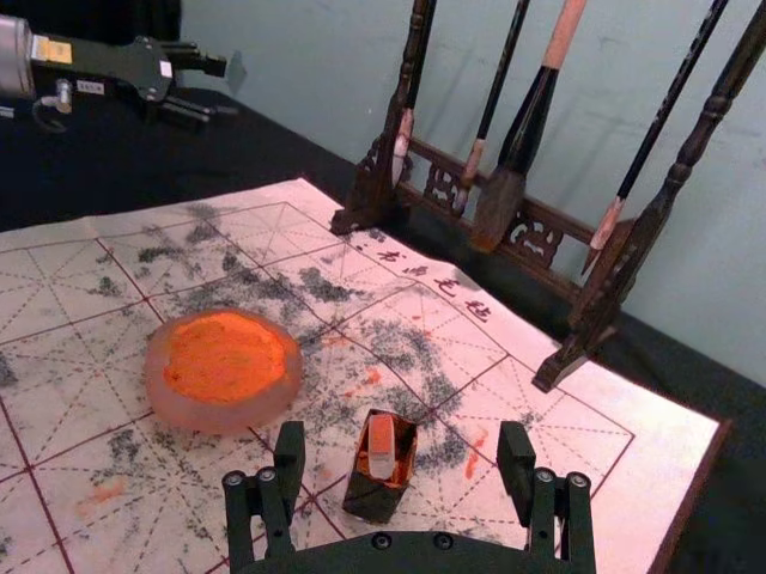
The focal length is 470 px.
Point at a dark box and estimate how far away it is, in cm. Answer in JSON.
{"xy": [375, 502], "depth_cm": 22.3}
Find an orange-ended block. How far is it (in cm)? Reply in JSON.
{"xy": [382, 437], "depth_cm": 19.4}
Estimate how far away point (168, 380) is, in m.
0.267
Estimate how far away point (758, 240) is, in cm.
37.2
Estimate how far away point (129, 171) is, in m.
0.511
